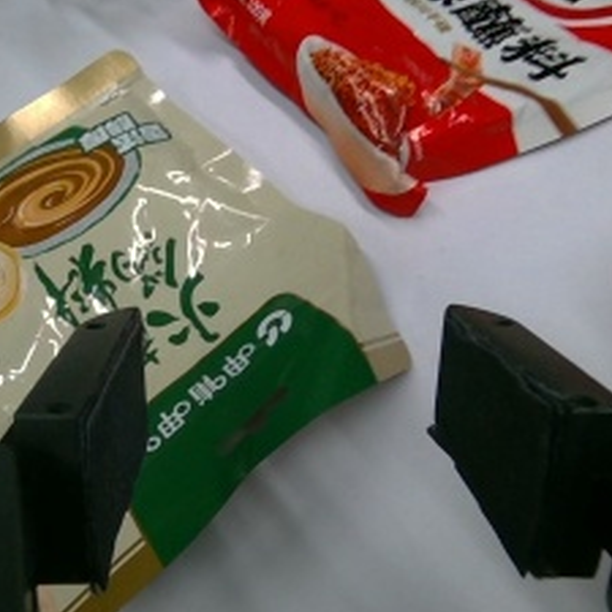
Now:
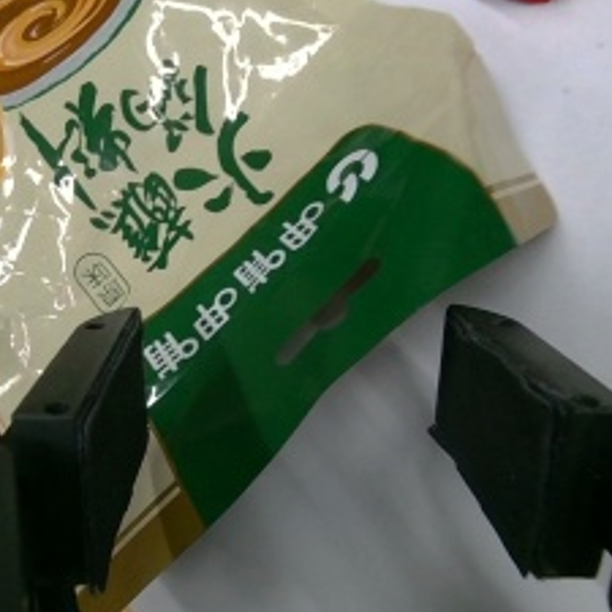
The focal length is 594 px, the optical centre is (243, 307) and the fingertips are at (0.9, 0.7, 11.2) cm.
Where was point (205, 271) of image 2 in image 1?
[167, 388]
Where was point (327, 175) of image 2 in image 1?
[258, 325]
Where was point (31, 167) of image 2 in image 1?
[39, 302]
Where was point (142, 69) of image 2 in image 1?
[128, 237]
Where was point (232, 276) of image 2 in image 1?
[187, 392]
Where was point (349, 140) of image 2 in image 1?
[273, 302]
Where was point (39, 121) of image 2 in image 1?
[49, 268]
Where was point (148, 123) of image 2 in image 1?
[130, 276]
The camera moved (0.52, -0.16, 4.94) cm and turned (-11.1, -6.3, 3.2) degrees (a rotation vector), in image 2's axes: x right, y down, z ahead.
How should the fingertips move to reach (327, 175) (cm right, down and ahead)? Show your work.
In image 1: (258, 325)
Lens distortion: small
Without the rotation = (258, 325) rotated by (11.1, 6.3, -3.2) degrees = (322, 206)
Shift in y = 206 - 175 = 31 px
Pixels from centre = 206 - 307 = -101 px
Depth = (focal length * move down - pixels from centre * move ahead) / shift = (594 * (-0.16) - (-101) * 4.94) / 31 = (-95.04 - (-498.94)) / 31 = 403.9 / 31 = 13.0 cm
Right of the camera = (x - centre x) * depth / focal length = (327 - 243) * 13.0 / 594 = 1.8 cm
Down from the camera = (y - centre y) * depth / focal length = (175 - 307) * 13.0 / 594 = -2.9 cm
From the fingertips = (right, down, depth) - fingertips = (1.8, -2.9, 13.0) - (0.9, 0.7, 11.2) = (0.9, -3.6, 1.8) cm
Between the fingers? no
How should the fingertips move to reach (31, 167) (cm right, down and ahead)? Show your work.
In image 1: (39, 302)
Lens distortion: small
Without the rotation = (39, 302) rotated by (11.1, 6.3, -3.2) degrees = (104, 197)
Shift in x = 104 - 31 = 73 px
Pixels from centre = 104 - 243 = -139 px
Depth = (focal length * move right - pixels from centre * move ahead) / shift = (594 * 0.52 - (-139) * 4.94) / 73 = (308.88 - (-686.66)) / 73 = 995.54 / 73 = 13.6 cm
Right of the camera = (x - centre x) * depth / focal length = (31 - 243) * 13.6 / 594 = -4.9 cm
Down from the camera = (y - centre y) * depth / focal length = (167 - 307) * 13.6 / 594 = -3.2 cm
From the fingertips = (right, down, depth) - fingertips = (-4.9, -3.2, 13.6) - (0.9, 0.7, 11.2) = (-5.8, -3.9, 2.4) cm
Between the fingers? no
